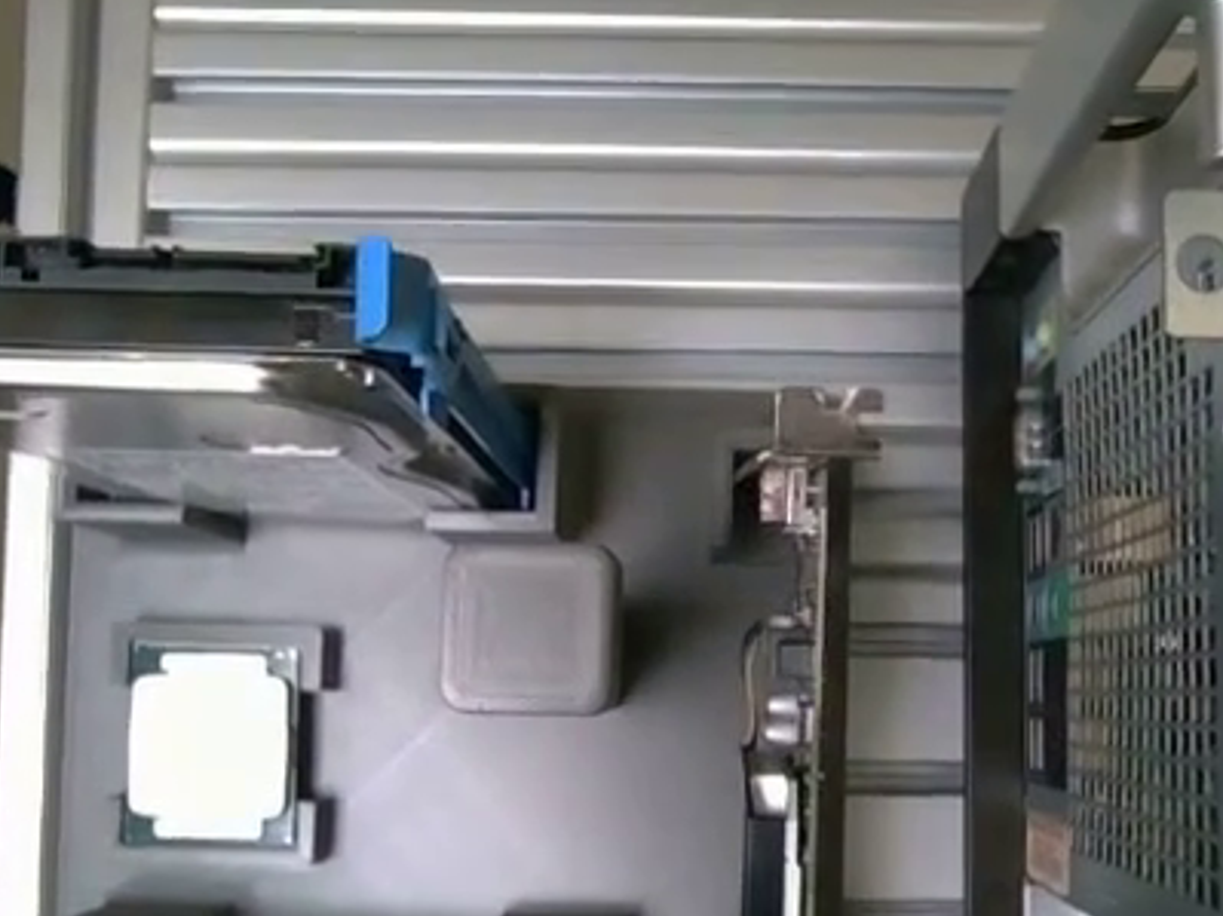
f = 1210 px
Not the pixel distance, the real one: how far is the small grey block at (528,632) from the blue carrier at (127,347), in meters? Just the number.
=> 0.078
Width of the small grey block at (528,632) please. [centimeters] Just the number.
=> 3.0
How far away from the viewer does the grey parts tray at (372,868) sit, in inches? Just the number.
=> 13.1
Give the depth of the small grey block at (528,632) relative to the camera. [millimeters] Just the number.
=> 199
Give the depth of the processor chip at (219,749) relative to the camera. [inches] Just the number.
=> 12.6
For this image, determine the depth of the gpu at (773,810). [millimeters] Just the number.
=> 258
